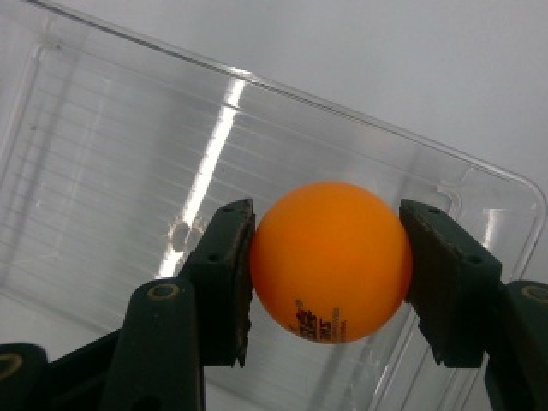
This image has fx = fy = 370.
Operator: Can you estimate how far the spot at column 375, row 158 is from the tray at column 103, row 172? Answer in a sentence. (Use skip if it's out of view.)
Robot: They're about 15.5 cm apart.
Operator: Where in the image can you see the orange ping-pong ball? (Use skip if it's out of view.)
Robot: column 329, row 261
